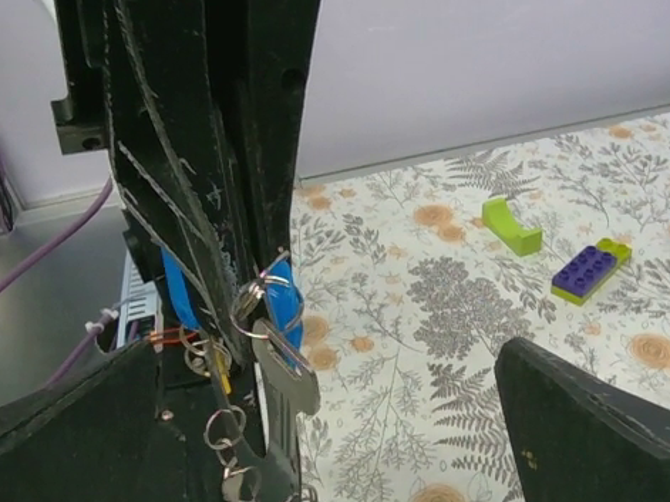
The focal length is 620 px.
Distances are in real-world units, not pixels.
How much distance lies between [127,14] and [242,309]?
80 millimetres

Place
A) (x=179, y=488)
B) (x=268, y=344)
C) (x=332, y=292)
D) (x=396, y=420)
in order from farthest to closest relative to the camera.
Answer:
(x=332, y=292) > (x=396, y=420) > (x=179, y=488) > (x=268, y=344)

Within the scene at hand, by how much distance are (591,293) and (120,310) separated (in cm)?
47.2

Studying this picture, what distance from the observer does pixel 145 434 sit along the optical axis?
5.33 inches

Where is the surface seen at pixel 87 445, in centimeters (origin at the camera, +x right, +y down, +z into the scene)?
(-4.2, 3.3, 10.3)

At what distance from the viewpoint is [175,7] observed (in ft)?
0.483

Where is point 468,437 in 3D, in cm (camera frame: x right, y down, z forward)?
(10.3, 14.4, 47.1)

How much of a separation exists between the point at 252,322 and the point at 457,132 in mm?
795

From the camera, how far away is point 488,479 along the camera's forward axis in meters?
0.442

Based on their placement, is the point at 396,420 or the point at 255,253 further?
the point at 396,420

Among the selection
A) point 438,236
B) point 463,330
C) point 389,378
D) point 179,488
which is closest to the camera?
point 179,488

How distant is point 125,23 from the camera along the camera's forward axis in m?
0.145

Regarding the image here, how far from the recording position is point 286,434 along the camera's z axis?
17.8 centimetres

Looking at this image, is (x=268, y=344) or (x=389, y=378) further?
(x=389, y=378)

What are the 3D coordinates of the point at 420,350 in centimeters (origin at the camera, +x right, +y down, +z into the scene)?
(7.6, 9.0, 55.0)

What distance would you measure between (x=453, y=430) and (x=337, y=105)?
0.517m

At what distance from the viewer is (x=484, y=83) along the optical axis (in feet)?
2.886

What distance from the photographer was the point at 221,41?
167 millimetres

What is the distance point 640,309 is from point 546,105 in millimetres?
452

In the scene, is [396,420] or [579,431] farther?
[396,420]

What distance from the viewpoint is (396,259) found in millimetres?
657

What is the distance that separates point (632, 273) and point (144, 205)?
0.529 m

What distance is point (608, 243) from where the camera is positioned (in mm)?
616
